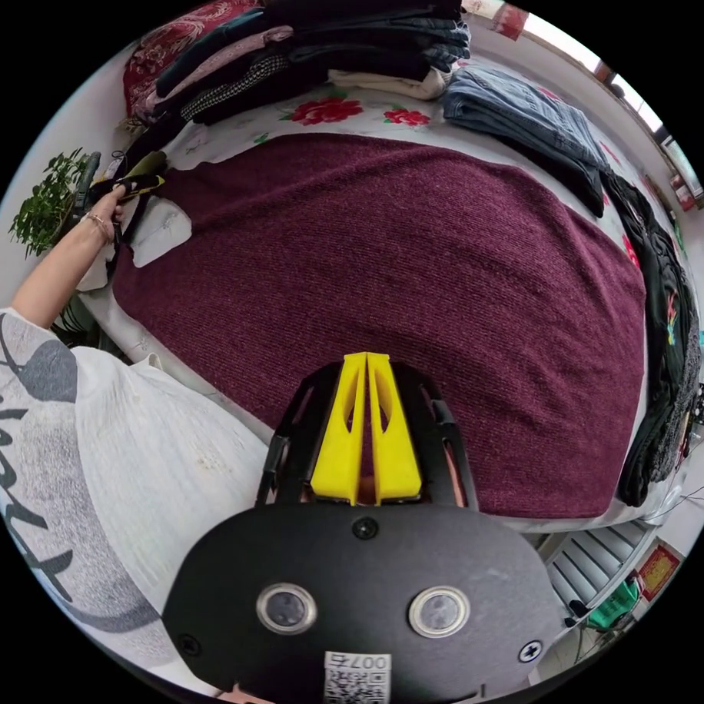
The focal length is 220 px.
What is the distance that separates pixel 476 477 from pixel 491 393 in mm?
93

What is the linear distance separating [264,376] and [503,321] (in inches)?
10.60

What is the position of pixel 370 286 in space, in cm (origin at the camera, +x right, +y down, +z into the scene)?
(1.9, -6.9, 22.2)

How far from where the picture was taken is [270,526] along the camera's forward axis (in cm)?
4.2

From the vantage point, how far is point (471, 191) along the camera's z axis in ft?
0.709

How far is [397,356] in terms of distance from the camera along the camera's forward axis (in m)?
0.210

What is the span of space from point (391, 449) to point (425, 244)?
0.735 ft

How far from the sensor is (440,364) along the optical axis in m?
0.203

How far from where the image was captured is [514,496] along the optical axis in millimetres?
180

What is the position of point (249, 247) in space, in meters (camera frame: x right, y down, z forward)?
(-0.132, -0.135, 0.244)

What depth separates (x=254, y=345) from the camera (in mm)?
226

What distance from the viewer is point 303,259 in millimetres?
233

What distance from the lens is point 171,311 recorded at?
0.235 meters

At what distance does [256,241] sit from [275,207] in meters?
0.054

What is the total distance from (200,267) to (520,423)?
44.7 centimetres

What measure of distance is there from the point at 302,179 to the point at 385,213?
129 mm

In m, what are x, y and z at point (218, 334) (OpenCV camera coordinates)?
(-0.157, -0.022, 0.228)

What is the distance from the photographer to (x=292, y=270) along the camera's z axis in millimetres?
234
